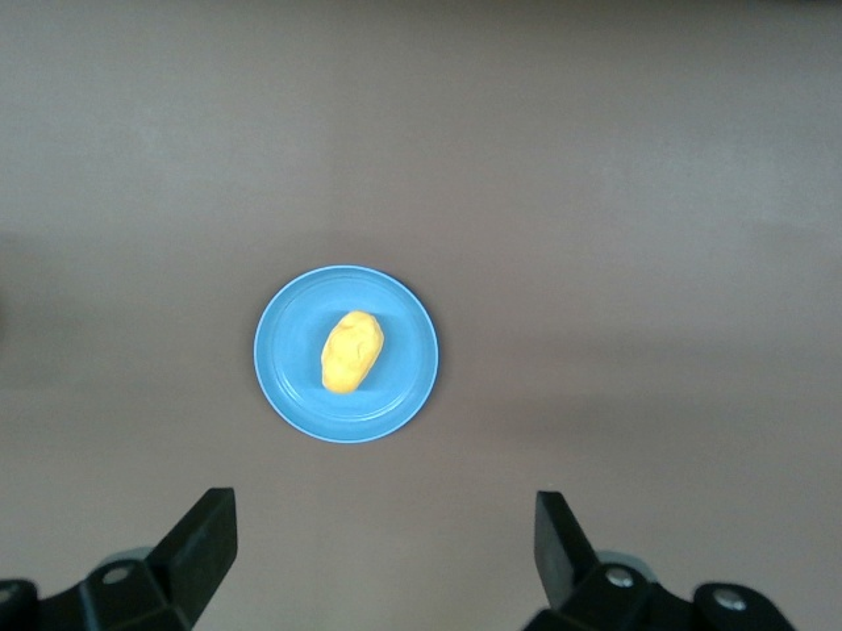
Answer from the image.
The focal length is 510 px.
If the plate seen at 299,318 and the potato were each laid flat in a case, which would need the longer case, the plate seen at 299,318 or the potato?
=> the plate
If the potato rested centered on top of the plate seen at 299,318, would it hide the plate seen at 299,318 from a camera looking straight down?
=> no
